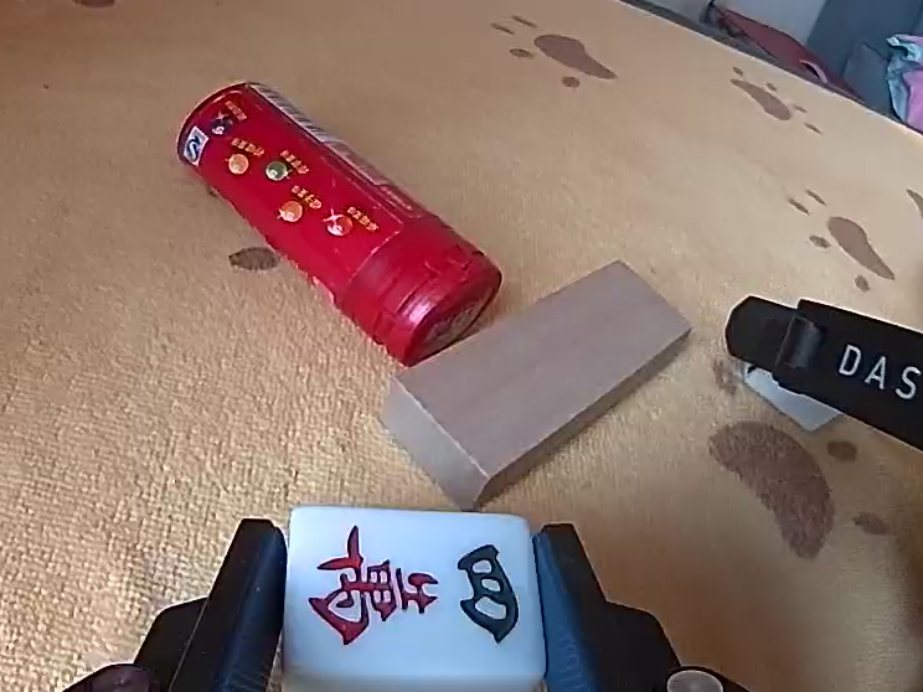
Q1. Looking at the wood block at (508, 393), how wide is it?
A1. 1.2 inches.

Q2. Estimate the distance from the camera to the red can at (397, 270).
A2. 6.5 inches.

